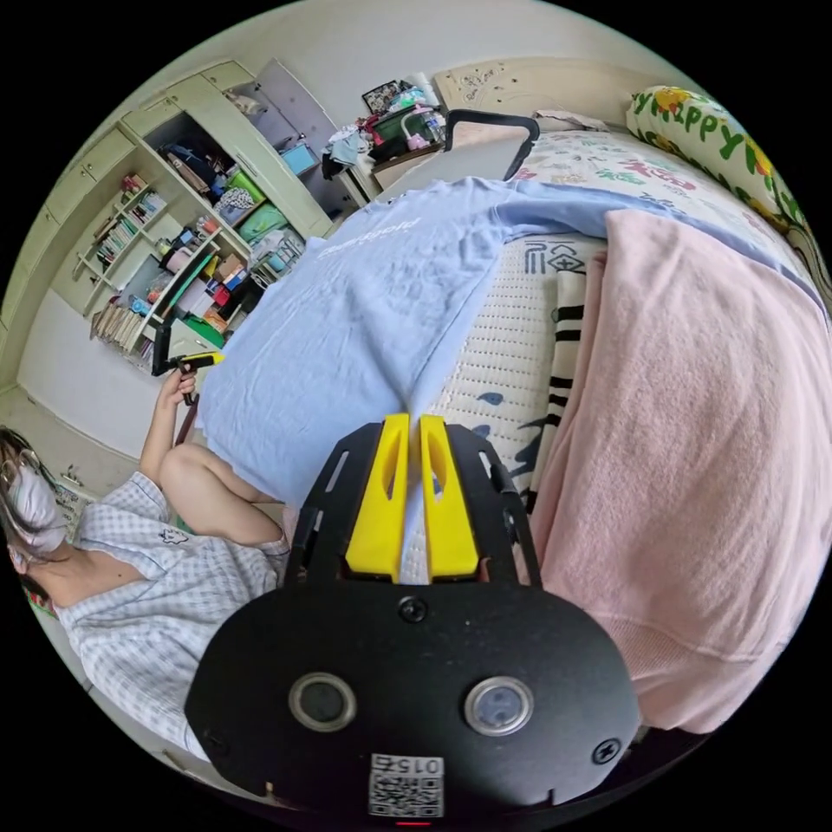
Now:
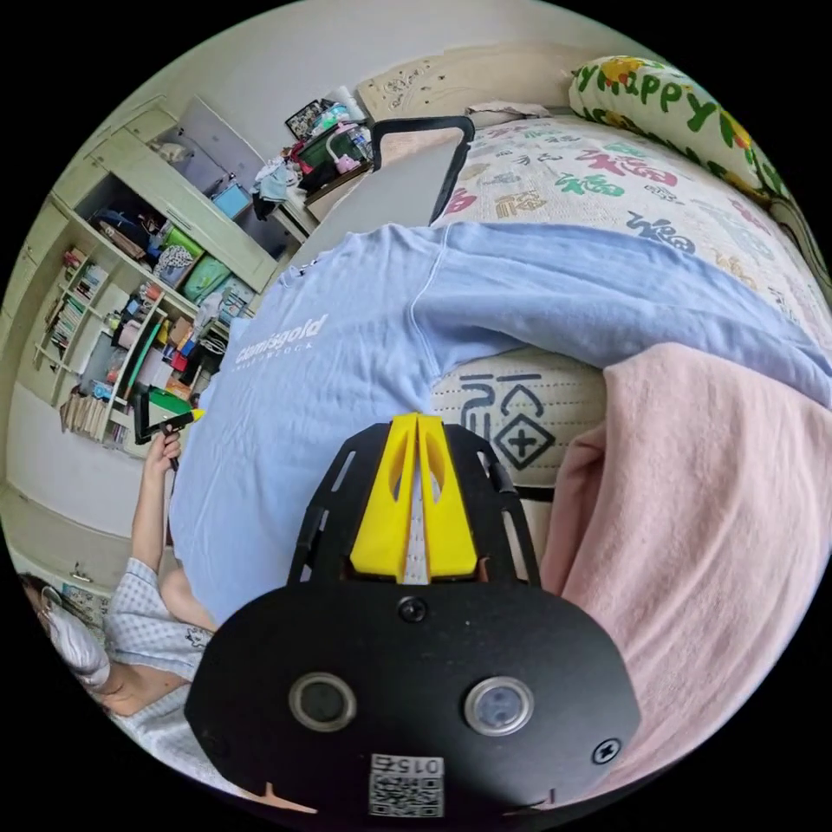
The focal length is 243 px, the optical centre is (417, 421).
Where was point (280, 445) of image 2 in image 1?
[377, 275]
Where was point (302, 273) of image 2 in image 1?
[389, 202]
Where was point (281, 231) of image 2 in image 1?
[341, 195]
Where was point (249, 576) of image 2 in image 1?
[313, 368]
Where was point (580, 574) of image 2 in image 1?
[606, 265]
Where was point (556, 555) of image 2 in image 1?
[592, 282]
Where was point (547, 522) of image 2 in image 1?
[583, 277]
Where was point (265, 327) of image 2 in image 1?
[353, 233]
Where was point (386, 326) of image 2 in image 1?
[474, 217]
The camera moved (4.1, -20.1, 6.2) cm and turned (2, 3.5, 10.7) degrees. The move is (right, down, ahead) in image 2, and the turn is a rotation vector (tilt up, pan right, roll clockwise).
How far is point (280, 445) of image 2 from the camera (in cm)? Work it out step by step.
Match in image 1: (377, 275)
Lens distortion: too large to triangulate
Depth ~ 24.1 cm
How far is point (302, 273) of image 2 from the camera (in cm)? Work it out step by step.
Match in image 1: (389, 202)
Lens distortion: too large to triangulate
Depth ~ 41.5 cm
